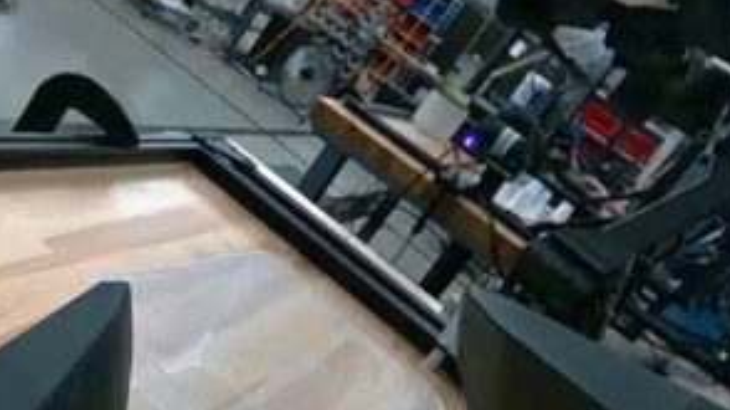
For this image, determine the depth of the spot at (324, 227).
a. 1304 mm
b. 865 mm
b
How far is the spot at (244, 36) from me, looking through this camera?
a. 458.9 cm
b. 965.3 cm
a
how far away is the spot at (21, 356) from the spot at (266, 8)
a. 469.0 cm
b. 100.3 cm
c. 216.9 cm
a
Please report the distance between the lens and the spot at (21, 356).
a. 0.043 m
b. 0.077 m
b
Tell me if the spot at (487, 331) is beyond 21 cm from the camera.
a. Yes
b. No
b
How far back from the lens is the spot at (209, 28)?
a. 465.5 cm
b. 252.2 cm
a
